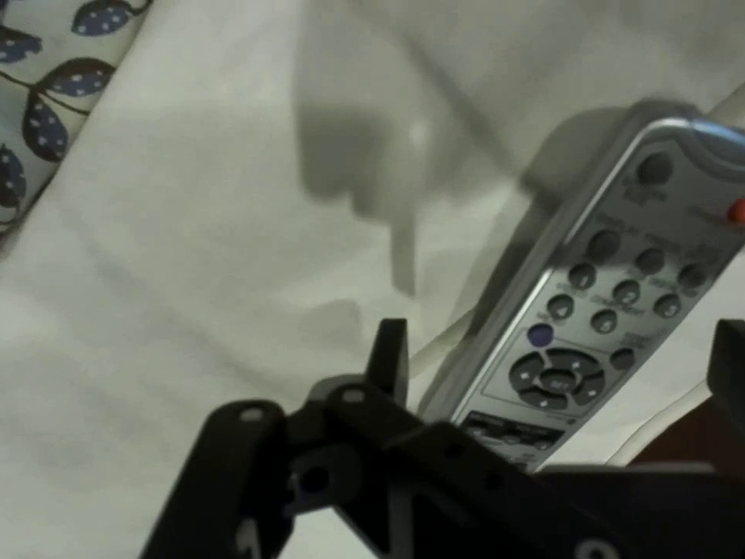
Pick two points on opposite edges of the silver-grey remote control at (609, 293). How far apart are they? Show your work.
Actual size ~ 4.6 cm
Edges: (538, 239), (667, 337)
Apparent size = sqrt((667 - 538)**2 + (337 - 239)**2) = 162 px
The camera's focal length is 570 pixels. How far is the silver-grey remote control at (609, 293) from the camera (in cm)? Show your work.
Distance = focal length * actual size / apparent size = 570 * 4.6 / 162 = 16.2 cm
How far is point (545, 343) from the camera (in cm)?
15.8
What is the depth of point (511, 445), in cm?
17.7
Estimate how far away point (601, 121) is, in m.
0.16
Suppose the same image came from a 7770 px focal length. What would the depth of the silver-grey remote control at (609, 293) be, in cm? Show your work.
Distance = focal length * actual size / apparent size = 7770 * 4.6 / 162 = 220.6 cm
